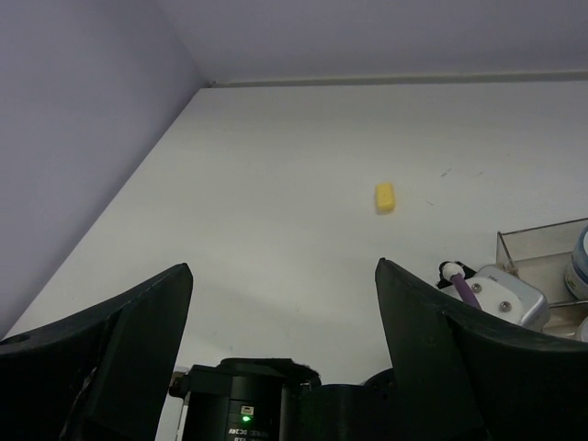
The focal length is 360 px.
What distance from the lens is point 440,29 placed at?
569mm

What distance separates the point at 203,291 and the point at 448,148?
0.414 meters

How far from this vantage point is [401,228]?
0.473 meters

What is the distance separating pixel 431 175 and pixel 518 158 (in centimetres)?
10.8

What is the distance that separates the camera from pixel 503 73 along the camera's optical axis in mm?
576

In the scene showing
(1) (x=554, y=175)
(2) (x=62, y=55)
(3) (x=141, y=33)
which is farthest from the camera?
(3) (x=141, y=33)

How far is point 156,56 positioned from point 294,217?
0.575 metres

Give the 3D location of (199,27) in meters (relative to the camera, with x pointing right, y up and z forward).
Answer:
(-0.214, 0.438, 0.804)

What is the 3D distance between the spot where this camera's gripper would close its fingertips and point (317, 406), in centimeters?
9.2

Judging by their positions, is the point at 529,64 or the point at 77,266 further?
the point at 77,266

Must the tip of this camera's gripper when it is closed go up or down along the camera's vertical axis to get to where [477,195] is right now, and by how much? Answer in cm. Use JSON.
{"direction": "up", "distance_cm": 5.5}

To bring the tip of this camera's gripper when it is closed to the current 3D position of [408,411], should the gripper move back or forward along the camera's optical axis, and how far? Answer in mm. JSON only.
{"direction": "back", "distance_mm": 40}

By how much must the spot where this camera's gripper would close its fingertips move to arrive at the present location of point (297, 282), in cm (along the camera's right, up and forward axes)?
(0.7, -6.0, 33.8)

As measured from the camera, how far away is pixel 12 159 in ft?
2.122

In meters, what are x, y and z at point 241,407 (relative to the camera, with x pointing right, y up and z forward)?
(-0.032, -0.106, 0.209)

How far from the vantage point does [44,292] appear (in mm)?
693

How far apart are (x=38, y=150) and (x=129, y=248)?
25.6cm

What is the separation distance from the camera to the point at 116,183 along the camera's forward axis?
2.667 feet

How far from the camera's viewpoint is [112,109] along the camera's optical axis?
2.552ft

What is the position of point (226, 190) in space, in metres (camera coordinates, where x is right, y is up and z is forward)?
(-0.125, 0.059, 0.654)

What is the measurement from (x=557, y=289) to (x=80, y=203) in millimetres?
825

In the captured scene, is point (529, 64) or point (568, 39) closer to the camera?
point (568, 39)

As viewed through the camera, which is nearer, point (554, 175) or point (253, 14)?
point (554, 175)

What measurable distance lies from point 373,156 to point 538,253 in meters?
0.266

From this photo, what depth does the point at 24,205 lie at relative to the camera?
674mm

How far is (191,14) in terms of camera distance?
0.783 metres

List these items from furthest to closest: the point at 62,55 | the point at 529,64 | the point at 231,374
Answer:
the point at 62,55
the point at 529,64
the point at 231,374
